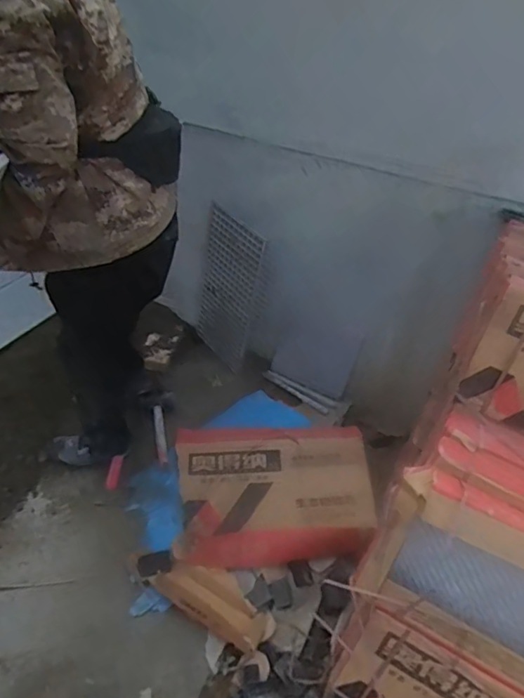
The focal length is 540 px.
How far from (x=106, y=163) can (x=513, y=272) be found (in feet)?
2.960

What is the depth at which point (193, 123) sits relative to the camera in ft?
4.561

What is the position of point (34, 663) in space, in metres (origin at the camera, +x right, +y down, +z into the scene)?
(-0.525, 0.728, 1.251)

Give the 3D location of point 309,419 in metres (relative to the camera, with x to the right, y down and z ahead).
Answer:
(0.170, 0.252, 1.936)

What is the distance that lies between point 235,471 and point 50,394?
0.636 m

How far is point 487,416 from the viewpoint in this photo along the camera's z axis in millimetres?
1249

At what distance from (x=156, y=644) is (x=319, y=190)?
4.302 feet

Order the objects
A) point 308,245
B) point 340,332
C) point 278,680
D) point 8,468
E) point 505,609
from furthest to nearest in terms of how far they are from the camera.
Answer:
point 340,332 > point 308,245 > point 8,468 > point 278,680 > point 505,609

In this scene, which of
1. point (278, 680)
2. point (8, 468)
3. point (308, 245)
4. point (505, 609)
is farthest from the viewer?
point (308, 245)

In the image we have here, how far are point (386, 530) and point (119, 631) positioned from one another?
72.2cm

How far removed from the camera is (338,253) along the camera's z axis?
176.8 cm

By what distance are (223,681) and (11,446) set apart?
2.876 feet

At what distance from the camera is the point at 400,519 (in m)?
1.096

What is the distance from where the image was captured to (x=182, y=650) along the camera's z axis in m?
1.306

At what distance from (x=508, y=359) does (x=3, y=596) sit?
4.418 ft

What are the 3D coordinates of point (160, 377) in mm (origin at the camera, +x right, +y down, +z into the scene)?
(-352, 99, 1880)

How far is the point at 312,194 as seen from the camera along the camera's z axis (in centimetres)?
164.4

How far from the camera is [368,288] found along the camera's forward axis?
1825 mm

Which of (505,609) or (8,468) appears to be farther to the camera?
(8,468)

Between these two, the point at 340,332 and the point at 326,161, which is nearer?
the point at 326,161

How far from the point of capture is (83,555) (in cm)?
145.7

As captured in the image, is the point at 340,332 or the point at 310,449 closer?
the point at 310,449

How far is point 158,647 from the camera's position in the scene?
4.293 ft
